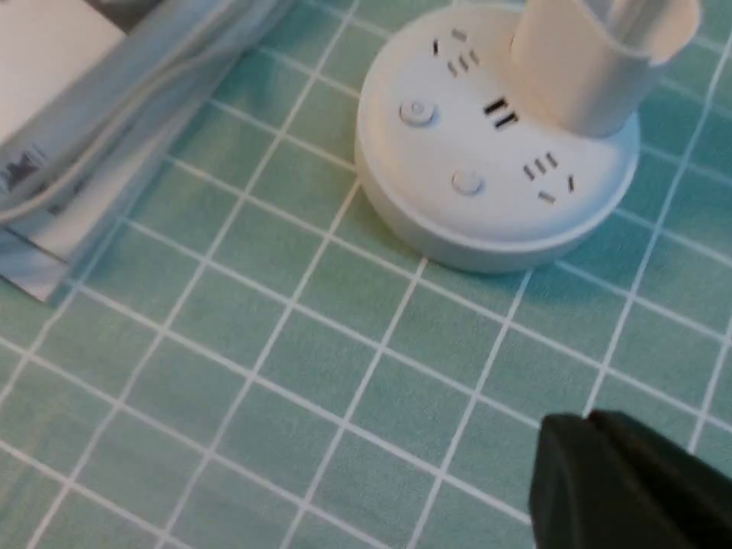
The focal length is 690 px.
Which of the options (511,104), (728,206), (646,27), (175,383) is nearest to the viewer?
(646,27)

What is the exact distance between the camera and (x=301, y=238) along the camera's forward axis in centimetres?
34.0

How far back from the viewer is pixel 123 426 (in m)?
0.305

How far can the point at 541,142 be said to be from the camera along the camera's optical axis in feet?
1.076

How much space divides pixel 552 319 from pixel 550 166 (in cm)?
7.2

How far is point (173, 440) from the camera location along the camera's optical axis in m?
0.305

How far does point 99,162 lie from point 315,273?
0.386ft

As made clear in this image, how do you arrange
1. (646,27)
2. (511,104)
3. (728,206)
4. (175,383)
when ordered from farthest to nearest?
1. (728,206)
2. (511,104)
3. (175,383)
4. (646,27)

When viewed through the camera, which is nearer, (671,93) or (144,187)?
(144,187)

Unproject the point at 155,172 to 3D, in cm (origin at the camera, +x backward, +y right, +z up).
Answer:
(-34.5, -10.6, 5.1)

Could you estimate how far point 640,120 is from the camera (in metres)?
0.371

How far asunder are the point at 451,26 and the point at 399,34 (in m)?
0.026

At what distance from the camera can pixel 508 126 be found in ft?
1.081

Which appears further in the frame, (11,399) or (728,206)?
(728,206)

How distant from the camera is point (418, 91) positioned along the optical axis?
0.331 m

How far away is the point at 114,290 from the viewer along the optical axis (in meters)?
0.325

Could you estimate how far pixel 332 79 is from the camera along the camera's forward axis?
368 mm

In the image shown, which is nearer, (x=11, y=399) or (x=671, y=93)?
(x=11, y=399)

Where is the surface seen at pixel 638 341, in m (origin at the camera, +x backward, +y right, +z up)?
(-0.334, 0.128, -0.032)

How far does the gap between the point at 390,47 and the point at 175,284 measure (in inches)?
6.14

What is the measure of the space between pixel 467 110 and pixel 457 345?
0.364 feet

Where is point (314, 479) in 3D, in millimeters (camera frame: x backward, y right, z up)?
(-303, -23, -91)

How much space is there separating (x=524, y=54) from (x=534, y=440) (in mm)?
176
